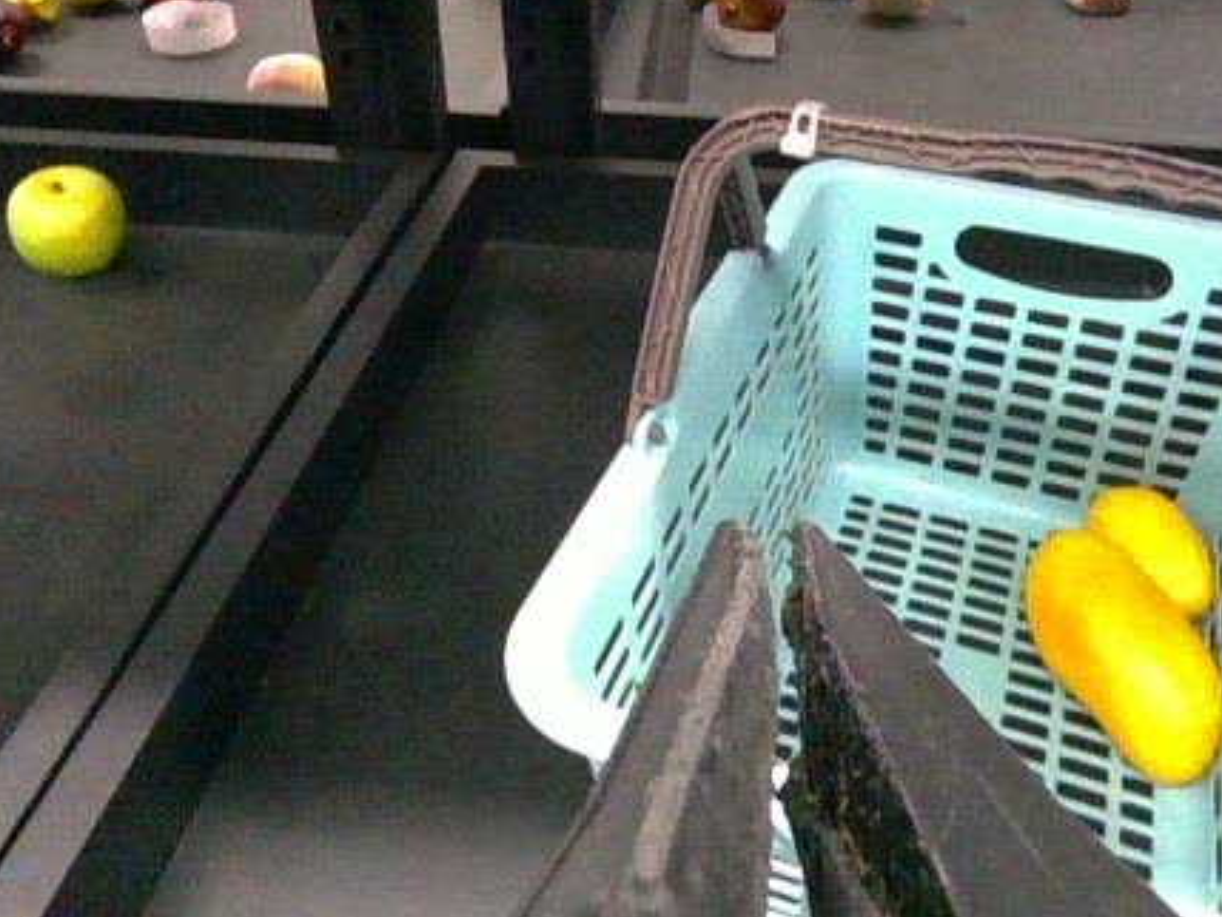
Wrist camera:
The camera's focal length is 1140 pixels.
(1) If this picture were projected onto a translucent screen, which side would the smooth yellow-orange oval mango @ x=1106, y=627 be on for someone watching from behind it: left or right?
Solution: left
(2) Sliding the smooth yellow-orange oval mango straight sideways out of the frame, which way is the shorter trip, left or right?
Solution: right
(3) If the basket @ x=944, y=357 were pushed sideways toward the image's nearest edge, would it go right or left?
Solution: right
